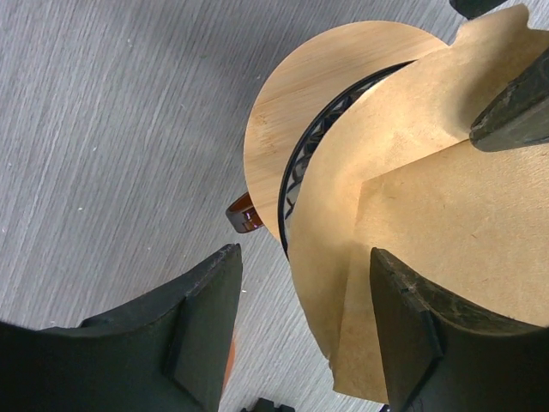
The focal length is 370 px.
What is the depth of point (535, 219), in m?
0.127
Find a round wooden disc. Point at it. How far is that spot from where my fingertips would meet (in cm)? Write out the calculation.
Where the fingertips would meet: pixel (304, 252), depth ≈ 14.9 cm
Round wooden disc: pixel (359, 47), depth ≈ 15.9 cm
Forward = object depth - fingertip depth = 15.9 - 14.9 = 1.0 cm
Right of the fingertips ≈ 2.4 cm
Down from the fingertips ≈ -8.7 cm
Total distance = √(forward² + right² + down²) = √(1.0² + 2.4² + (-8.7)²) = 9.1 cm
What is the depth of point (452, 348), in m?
0.063
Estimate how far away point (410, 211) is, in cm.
14.1
